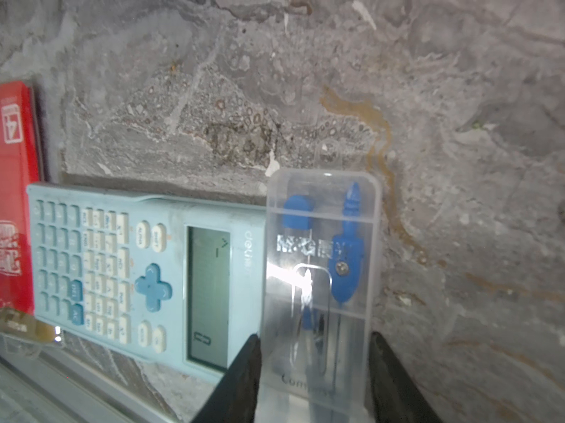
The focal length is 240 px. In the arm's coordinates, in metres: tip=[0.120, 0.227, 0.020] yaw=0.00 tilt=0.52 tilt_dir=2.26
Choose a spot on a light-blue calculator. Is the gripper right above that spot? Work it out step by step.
Light-blue calculator: at (147, 266)
Where the gripper would land: (311, 346)
Gap right in the picture ≈ -0.077 m
Gap up in the picture ≈ 0.025 m
Picture right, in the arm's axes = (cos(yaw), sin(yaw)) = (cos(0.00), sin(0.00)) = (1.000, 0.000)
Picture up, in the arm's axes = (-sin(yaw), cos(yaw)) = (0.000, 1.000)
Move = gap right × picture right + gap up × picture up = -0.077 × (1.000, 0.000) + 0.025 × (0.000, 1.000) = (-0.077, 0.025) m
Target = tip + move = (0.120, 0.227) + (-0.077, 0.025) = (0.043, 0.252) m
Length of the move = √((-0.077)² + 0.025²) = 0.081 m
Lined up (within 0.02 m)? 0.081 ≥ 0.02, so no
